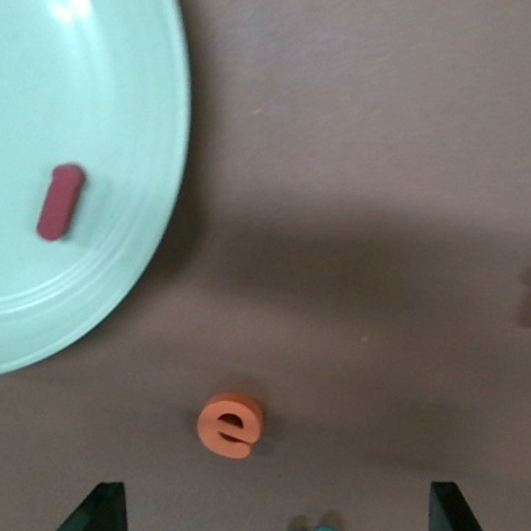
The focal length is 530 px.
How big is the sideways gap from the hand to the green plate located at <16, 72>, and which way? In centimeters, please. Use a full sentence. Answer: The arm's lateral step to align the jaws with the green plate located at <16, 72> is 8.7 cm left.
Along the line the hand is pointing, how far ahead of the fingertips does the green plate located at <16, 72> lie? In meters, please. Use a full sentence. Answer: Depth-wise, along the approach, the green plate located at <16, 72> lies in front of the fingers by 0.020 m.
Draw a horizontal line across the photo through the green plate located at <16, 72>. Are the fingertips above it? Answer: No.
